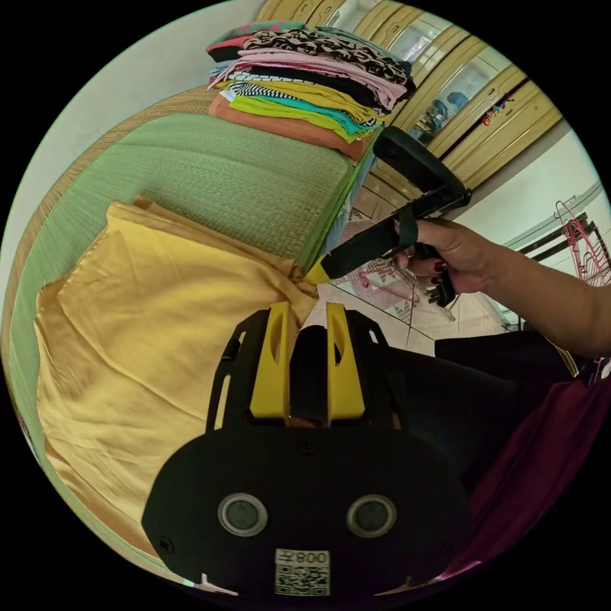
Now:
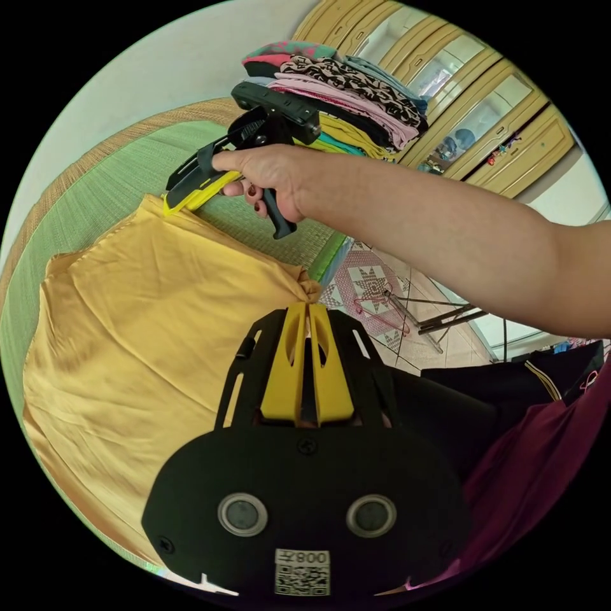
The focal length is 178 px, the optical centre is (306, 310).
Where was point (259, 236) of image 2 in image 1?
[241, 220]
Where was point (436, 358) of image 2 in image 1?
[448, 326]
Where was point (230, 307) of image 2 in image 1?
[214, 310]
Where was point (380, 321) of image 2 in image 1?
[388, 293]
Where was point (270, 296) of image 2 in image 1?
[254, 295]
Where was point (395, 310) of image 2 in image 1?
[403, 280]
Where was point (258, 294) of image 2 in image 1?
[242, 293]
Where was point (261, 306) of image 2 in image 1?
[246, 307]
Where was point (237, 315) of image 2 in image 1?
[222, 320]
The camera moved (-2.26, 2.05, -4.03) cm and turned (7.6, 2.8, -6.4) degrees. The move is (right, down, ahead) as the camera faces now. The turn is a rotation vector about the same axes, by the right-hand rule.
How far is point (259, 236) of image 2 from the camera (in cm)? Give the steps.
Same point in image 1: (241, 220)
Lens distortion: too large to triangulate
Estimated depth ≈ 34.4 cm
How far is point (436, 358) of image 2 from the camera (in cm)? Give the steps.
Same point in image 1: (448, 326)
Lens distortion: too large to triangulate
Estimated depth ≈ 153.4 cm
